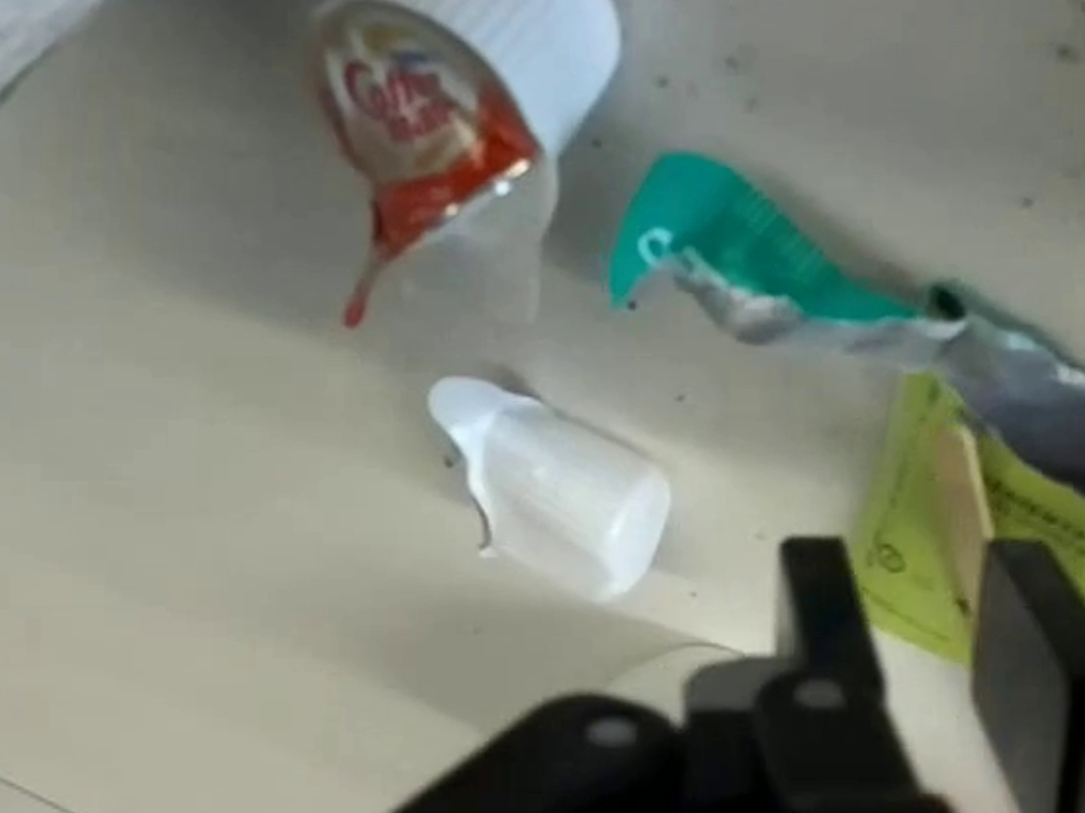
### I need the length of the smaller white container at (569,493).
38 mm

### How far off is the smaller white container at (569,493) from whoever took this picture?
237 mm

